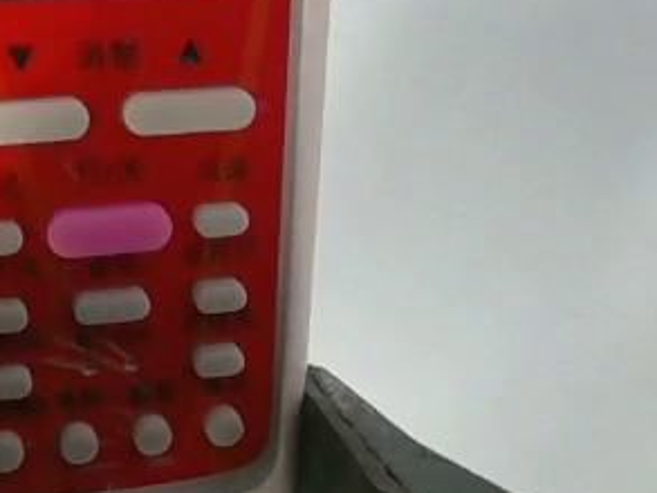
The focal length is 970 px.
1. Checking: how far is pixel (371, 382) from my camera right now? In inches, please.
15.2 inches.
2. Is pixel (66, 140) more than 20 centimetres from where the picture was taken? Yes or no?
No.
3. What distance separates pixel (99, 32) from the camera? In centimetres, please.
9.8 centimetres.
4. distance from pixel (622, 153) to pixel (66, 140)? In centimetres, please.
29.2 centimetres.
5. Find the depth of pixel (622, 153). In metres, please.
0.363 metres.
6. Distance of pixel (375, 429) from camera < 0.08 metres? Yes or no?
No.
